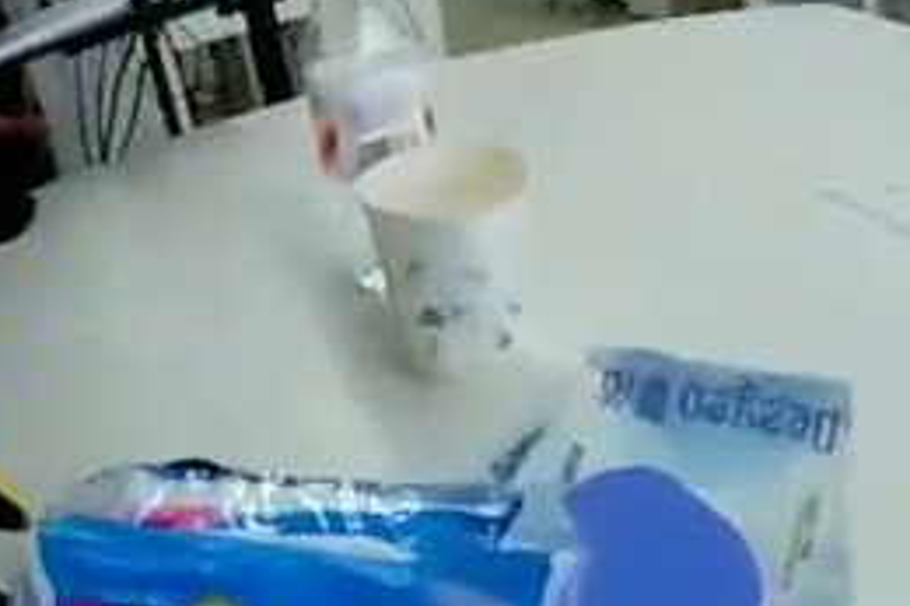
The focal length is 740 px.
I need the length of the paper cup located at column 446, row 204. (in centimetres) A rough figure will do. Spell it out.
Nine centimetres
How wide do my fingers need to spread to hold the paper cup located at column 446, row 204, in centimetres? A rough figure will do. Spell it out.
Five centimetres
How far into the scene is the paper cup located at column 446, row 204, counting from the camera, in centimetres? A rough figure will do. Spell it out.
Twenty-six centimetres
